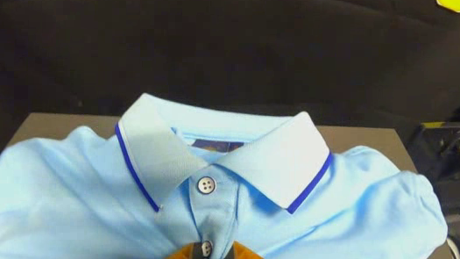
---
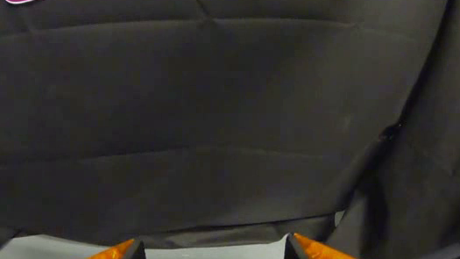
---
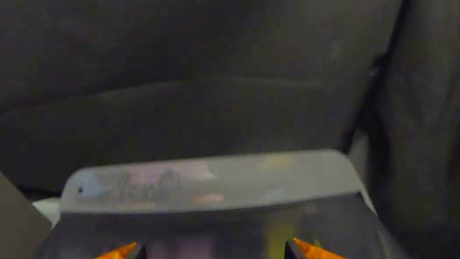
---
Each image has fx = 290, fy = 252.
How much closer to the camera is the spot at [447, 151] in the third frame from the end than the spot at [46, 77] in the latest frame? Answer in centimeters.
25.0 cm
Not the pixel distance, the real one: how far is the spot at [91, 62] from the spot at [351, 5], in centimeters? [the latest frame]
60.9 cm
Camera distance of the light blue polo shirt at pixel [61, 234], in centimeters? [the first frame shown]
13.4 cm
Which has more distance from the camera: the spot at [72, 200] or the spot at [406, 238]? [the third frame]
the spot at [406, 238]
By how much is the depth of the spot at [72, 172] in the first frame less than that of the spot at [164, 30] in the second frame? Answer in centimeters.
28.7 cm
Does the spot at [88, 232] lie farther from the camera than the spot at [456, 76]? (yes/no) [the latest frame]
no
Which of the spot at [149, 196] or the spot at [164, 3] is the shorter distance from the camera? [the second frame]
the spot at [164, 3]
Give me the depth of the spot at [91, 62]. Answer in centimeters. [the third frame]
55.8 cm
